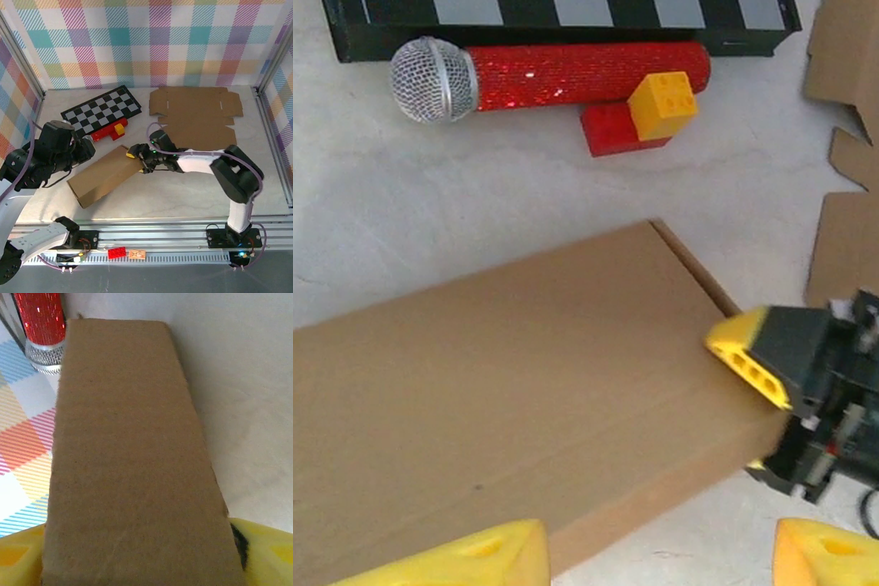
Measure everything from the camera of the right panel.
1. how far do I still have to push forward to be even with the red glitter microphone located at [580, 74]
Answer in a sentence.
The red glitter microphone located at [580, 74] is 35.6 cm ahead.
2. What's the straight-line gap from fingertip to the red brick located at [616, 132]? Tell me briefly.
Approximately 36.9 cm.
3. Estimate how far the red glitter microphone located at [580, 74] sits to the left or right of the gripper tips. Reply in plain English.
For the red glitter microphone located at [580, 74]: 5.3 cm to the left.
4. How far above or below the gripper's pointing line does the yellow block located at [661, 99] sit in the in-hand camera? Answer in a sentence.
It's 5.0 cm up.
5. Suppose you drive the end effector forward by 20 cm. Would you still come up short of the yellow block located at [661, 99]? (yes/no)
Yes
